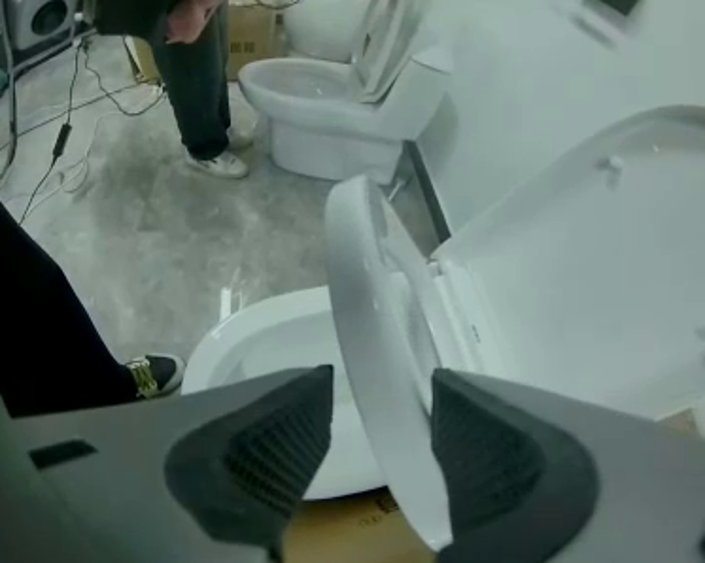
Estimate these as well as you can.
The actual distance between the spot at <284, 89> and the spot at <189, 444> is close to 44 in.
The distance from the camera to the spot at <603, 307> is 12 in.
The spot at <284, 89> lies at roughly 35 in from the camera.
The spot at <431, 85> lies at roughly 29 in from the camera.
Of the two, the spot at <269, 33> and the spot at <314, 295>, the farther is the spot at <269, 33>.
